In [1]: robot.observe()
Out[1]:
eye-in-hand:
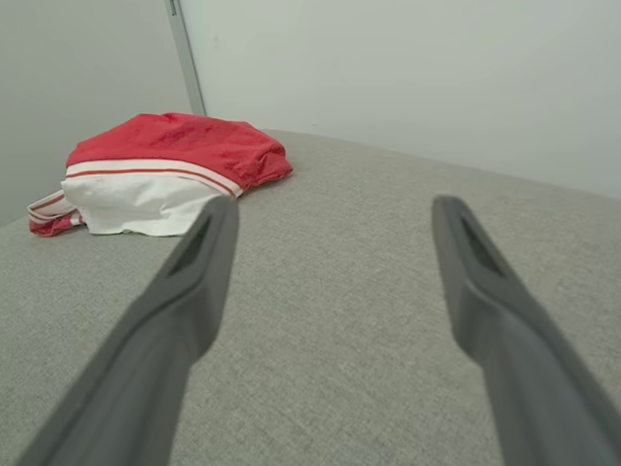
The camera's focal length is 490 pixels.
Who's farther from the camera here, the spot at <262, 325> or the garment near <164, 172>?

the garment near <164, 172>

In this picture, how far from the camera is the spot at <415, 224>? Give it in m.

around 0.381 m

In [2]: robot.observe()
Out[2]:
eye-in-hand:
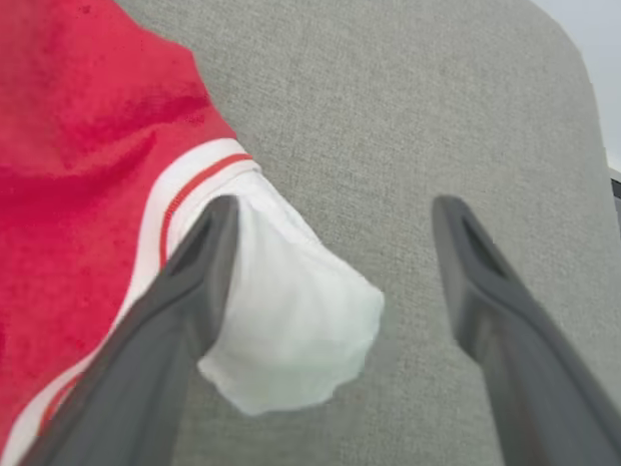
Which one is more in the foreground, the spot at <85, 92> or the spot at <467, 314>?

the spot at <467, 314>

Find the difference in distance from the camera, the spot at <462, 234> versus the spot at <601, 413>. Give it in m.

around 0.030 m

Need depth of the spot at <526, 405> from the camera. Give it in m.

around 0.068 m

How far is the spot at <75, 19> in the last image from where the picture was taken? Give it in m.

around 0.176 m

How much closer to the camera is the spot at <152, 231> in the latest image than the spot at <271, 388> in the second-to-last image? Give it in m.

0.115 m

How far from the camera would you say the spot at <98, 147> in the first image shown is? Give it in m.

around 0.458 m

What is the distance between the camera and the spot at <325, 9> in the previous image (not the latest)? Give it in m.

around 0.708 m

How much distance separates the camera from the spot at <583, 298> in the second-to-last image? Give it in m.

around 0.288 m

